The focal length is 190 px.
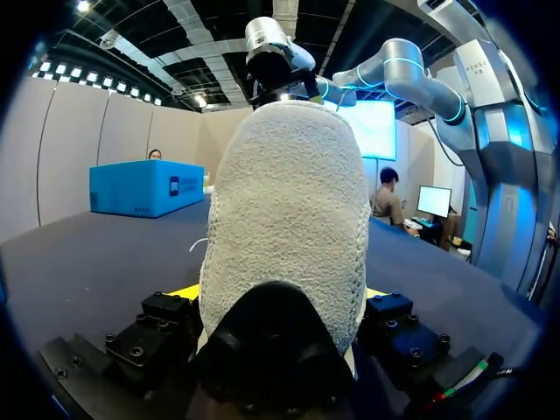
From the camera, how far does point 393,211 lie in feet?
5.09

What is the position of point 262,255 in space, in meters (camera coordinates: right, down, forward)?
(-0.005, 0.014, 0.061)

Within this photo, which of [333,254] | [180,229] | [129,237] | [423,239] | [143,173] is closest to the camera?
[333,254]

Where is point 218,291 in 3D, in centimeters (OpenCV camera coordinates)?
(-2.3, 2.9, 6.3)

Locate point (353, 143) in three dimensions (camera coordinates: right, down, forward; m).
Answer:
(0.034, -0.032, 0.074)

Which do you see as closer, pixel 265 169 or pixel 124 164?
pixel 265 169

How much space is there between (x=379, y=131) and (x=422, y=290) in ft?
6.19

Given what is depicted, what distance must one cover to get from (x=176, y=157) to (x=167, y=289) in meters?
2.68

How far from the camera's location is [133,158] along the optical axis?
171.2cm

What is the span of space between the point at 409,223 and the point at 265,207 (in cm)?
234.8

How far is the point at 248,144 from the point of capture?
0.229ft

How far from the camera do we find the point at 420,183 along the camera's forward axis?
84.39 inches

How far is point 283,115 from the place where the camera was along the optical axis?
2.76 inches

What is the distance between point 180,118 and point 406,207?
349.7 cm

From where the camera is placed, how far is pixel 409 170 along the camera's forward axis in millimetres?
2083

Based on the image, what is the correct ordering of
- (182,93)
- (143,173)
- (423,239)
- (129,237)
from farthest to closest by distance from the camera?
(182,93) → (423,239) → (143,173) → (129,237)

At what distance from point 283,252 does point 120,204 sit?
0.52 metres

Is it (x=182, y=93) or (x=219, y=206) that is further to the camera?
(x=182, y=93)

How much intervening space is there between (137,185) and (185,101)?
6.12m

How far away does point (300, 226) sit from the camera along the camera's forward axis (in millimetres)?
62

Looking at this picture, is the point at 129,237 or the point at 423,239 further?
the point at 423,239

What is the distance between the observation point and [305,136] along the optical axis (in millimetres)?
67

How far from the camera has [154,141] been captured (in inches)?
76.07
